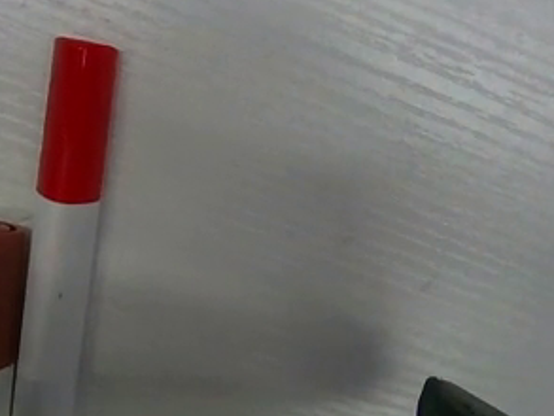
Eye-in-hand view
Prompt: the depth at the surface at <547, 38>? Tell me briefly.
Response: From where the picture was taken, the surface at <547, 38> is about 16.0 centimetres away.

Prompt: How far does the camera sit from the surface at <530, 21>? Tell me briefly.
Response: The surface at <530, 21> has a depth from the camera of 15.9 centimetres.

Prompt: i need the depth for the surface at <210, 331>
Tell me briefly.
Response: Relative to the camera, the surface at <210, 331> sits at a depth of 16.3 centimetres.

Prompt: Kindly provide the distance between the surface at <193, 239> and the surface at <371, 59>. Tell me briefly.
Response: Taking depth into account, the surface at <193, 239> and the surface at <371, 59> are 5.1 centimetres apart.

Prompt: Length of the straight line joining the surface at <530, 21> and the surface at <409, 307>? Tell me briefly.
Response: The straight-line distance between the surface at <530, 21> and the surface at <409, 307> is 6.3 centimetres.

